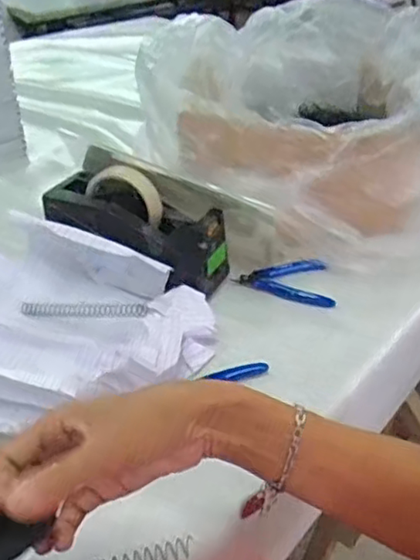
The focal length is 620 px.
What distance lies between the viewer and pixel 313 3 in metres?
0.807

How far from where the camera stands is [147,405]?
35.1 centimetres

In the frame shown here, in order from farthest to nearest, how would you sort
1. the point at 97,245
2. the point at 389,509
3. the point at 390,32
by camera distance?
the point at 390,32 > the point at 97,245 > the point at 389,509

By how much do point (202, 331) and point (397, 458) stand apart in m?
0.273

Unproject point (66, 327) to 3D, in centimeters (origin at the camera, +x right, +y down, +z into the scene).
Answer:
(-14.1, 4.7, 61.7)

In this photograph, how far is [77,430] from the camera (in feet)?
1.159

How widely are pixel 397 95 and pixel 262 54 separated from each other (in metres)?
0.205

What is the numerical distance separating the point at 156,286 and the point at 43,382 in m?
0.189

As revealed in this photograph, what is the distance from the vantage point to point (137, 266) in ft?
2.173

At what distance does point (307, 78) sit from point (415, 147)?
0.276 meters

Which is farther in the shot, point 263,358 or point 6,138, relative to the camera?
point 6,138

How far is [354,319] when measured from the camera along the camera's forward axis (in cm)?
65.3

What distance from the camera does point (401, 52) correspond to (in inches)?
31.55

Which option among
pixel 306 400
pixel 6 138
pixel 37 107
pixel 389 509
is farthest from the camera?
pixel 37 107

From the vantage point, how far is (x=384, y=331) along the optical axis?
0.636 metres

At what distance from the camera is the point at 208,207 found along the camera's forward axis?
2.243 feet

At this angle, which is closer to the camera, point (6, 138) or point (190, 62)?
point (190, 62)

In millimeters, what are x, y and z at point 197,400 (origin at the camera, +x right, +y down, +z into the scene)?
(-7, 71, 361)

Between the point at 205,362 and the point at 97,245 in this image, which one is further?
the point at 97,245

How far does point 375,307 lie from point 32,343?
360 mm

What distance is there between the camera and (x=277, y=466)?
0.375 metres

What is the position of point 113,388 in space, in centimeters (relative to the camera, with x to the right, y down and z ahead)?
(-8.0, 9.0, 51.8)

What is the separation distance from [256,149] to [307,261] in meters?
0.151
